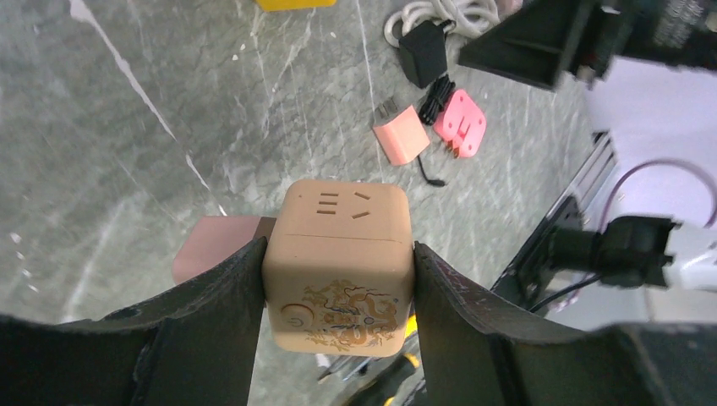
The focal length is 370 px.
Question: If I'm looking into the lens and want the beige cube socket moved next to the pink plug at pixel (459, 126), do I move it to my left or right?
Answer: Left.

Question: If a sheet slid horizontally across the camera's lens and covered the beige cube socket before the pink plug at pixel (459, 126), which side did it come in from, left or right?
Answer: Left.

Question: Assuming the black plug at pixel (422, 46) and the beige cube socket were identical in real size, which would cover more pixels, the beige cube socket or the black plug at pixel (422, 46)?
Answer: The beige cube socket.

